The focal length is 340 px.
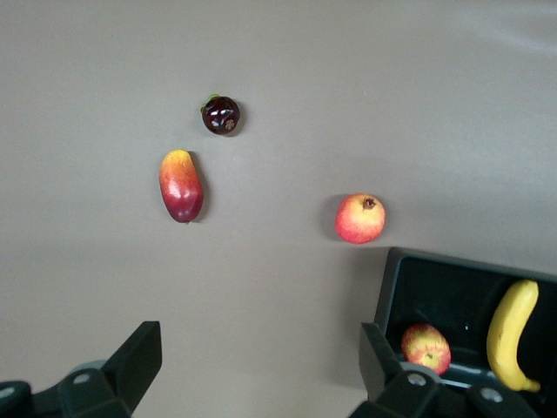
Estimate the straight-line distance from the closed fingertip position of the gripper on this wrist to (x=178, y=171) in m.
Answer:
0.429

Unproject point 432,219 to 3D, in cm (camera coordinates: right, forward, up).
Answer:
(25.1, 55.7, -1.0)

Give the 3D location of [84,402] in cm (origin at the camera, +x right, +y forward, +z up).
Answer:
(-5.3, 9.0, -5.1)

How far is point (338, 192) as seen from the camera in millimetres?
569

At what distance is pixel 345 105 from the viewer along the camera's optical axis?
55.3 centimetres

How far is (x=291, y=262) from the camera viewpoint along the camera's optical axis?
59.1cm

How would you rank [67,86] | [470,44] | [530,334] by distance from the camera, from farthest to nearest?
1. [67,86]
2. [530,334]
3. [470,44]

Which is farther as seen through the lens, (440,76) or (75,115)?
(75,115)

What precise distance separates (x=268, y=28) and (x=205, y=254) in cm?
40.0

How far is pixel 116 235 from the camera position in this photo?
2.036ft

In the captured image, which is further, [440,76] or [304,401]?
[304,401]

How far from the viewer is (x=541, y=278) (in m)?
0.463

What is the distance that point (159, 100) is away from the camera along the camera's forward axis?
1.920 ft

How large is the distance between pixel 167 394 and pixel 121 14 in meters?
0.697

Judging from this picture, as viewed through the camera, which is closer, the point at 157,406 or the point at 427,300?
the point at 427,300

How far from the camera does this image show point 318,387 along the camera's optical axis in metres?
0.608

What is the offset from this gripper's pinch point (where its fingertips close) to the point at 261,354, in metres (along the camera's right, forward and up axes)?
(-0.026, 0.450, -0.197)

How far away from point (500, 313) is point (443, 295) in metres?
0.085

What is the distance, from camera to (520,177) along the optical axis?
535 millimetres

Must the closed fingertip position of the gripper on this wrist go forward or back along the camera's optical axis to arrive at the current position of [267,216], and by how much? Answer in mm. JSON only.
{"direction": "forward", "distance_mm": 423}

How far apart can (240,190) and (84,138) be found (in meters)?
0.301

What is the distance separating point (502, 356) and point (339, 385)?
26.8 centimetres

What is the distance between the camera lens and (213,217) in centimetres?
59.8

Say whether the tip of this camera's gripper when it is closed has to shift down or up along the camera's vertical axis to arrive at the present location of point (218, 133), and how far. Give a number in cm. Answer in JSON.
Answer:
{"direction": "up", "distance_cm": 19.0}

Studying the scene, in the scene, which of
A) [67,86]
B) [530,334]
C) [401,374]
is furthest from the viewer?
[67,86]

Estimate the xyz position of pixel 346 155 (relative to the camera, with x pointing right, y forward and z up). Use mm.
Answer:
(109, 561, 95)

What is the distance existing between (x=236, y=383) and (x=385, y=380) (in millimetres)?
586
